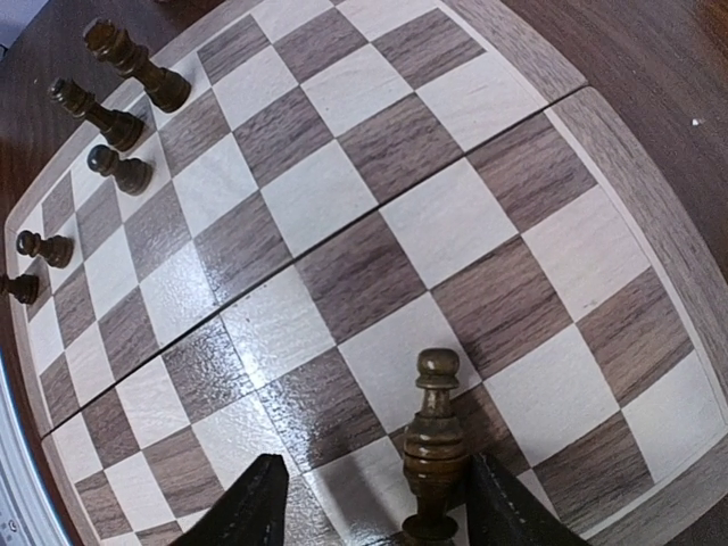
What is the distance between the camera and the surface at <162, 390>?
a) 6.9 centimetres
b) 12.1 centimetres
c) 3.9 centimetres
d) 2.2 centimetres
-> b
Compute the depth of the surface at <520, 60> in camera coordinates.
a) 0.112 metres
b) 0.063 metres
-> a
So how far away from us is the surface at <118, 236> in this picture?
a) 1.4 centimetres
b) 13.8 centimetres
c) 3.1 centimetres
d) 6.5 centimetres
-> b
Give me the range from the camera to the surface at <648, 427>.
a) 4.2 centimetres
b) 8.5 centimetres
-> b
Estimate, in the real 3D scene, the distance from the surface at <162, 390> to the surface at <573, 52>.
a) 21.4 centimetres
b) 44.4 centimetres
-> a
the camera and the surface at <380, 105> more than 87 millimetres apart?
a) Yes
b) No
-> a
